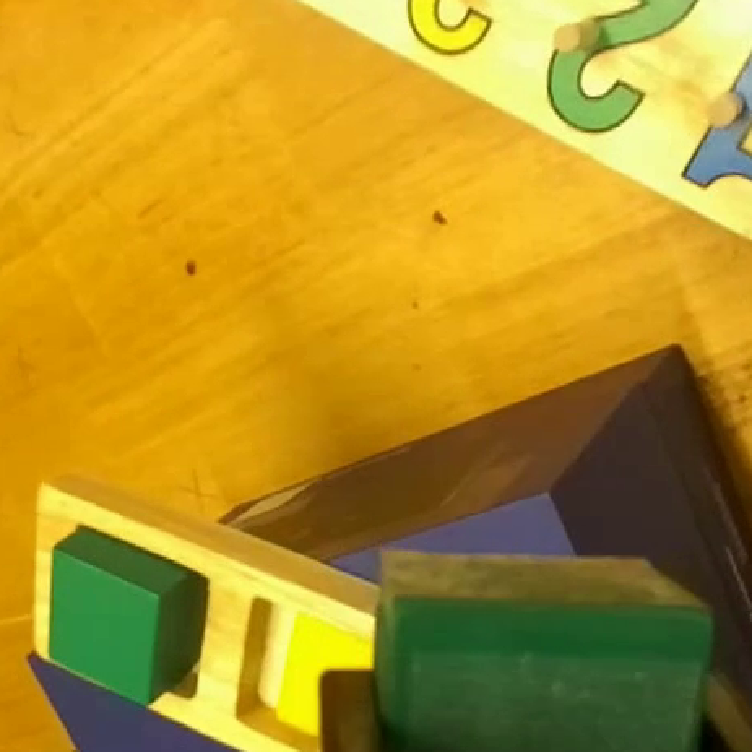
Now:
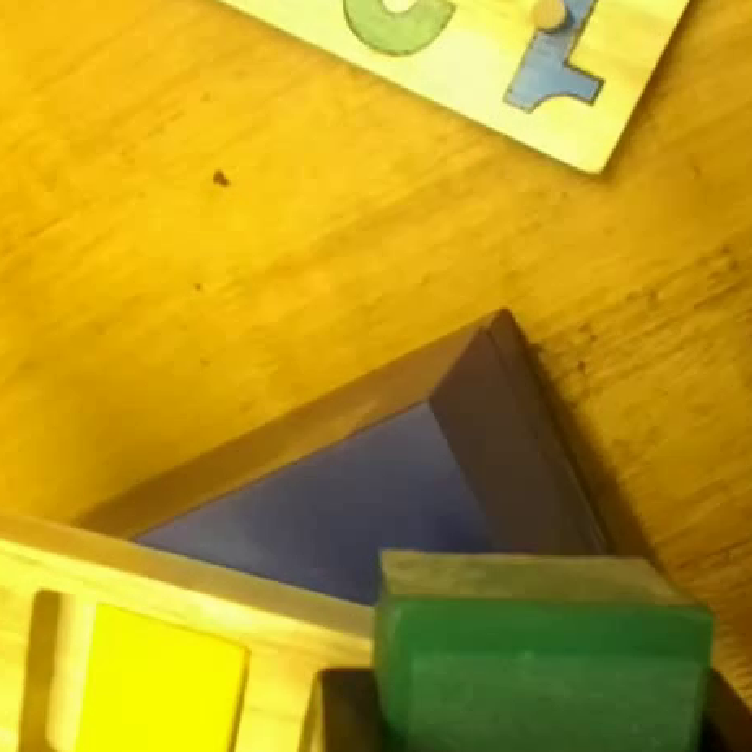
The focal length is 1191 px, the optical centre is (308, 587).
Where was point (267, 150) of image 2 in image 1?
[479, 196]
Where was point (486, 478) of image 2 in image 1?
[599, 542]
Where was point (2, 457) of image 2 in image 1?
[249, 428]
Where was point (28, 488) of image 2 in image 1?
[269, 454]
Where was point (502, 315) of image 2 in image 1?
[673, 351]
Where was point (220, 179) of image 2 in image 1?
[438, 218]
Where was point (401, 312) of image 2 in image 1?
[586, 340]
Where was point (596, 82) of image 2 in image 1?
out of view
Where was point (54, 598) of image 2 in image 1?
[266, 604]
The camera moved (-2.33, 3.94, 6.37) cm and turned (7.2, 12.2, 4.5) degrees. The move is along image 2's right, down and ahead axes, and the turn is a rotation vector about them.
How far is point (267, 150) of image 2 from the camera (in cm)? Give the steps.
In image 1: (479, 196)
Lens distortion: small
Corrected for the turn = (479, 196) rotated by (-7.2, -12.2, -4.5) degrees = (198, 356)
Shift in y = 356 - 150 = 206 px
Pixels from centre = 356 - 587 = -231 px
Depth = (focal length * move down - pixels from centre * move ahead) / shift = (1191 * 3.94 - (-231) * 6.37) / 206 = (4692.54 - (-1471.47)) / 206 = 6164.01 / 206 = 29.9 cm
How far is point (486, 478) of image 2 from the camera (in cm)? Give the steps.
In image 1: (599, 542)
Lens distortion: small
Corrected for the turn = (599, 542) rotated by (-7.2, -12.2, -4.5) degrees = (342, 679)
Shift in y = 679 - 478 = 201 px
Pixels from centre = 679 - 587 = 92 px
Depth = (focal length * move down - pixels from centre * move ahead) / shift = (1191 * 3.94 - 92 * 6.37) / 201 = (4692.54 - 586.04) / 201 = 4106.5 / 201 = 20.4 cm
